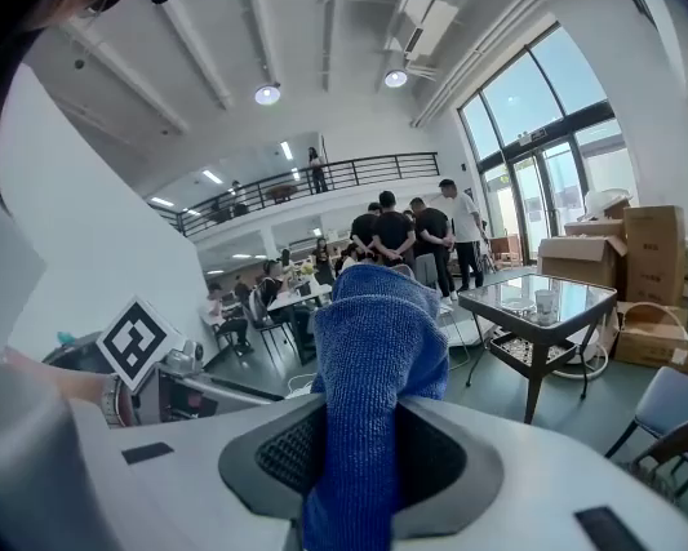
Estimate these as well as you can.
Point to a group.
(403, 238)
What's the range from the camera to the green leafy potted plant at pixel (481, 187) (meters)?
Not in view
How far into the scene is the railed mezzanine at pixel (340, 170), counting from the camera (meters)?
5.08
